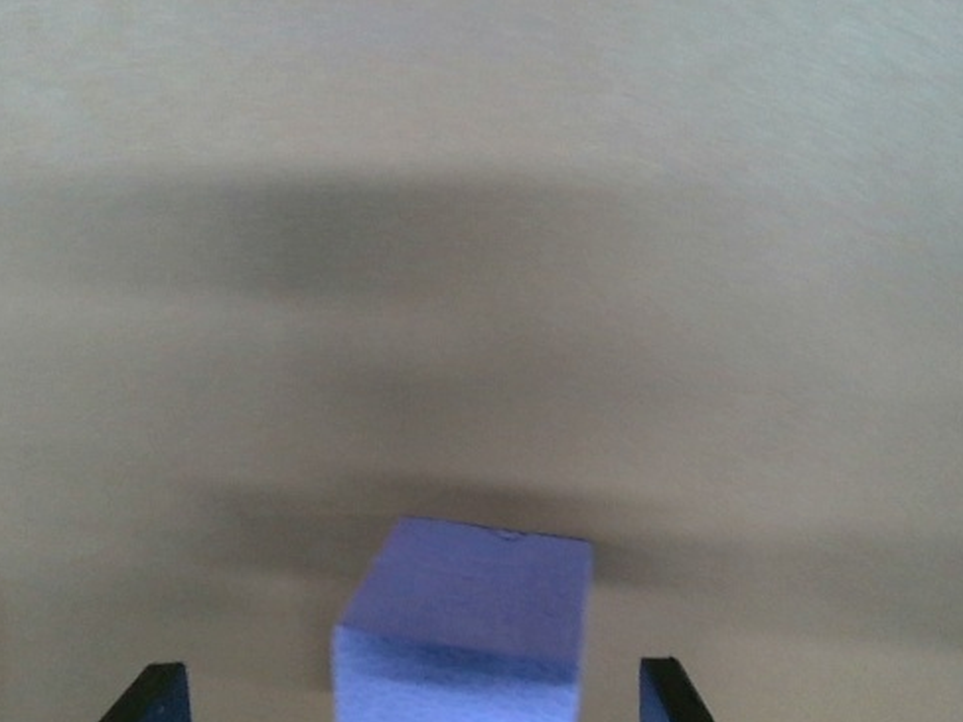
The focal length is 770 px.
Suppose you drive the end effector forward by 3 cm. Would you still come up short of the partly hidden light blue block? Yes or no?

No

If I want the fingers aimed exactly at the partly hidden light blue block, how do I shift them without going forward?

Right: 0.9 cm; up: 0.1 cm

